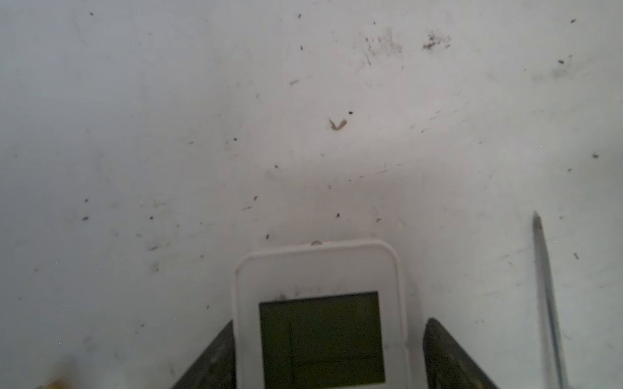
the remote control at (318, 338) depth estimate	8.7 cm
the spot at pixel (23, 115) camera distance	11.1 cm
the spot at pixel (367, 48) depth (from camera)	10.3 cm
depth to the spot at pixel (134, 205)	10.7 cm
